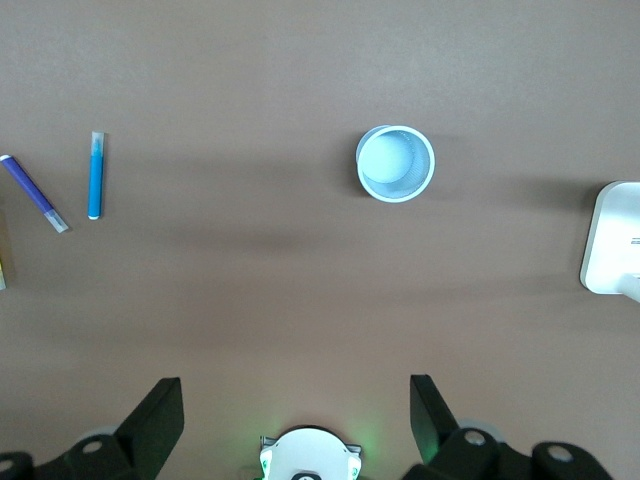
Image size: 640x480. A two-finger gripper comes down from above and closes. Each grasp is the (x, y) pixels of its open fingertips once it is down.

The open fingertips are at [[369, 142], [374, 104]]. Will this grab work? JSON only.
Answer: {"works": false, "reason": "finger_hits_object"}

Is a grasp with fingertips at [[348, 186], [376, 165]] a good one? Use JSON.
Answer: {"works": true}

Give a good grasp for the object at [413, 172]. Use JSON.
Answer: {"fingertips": [[403, 165], [425, 200]]}

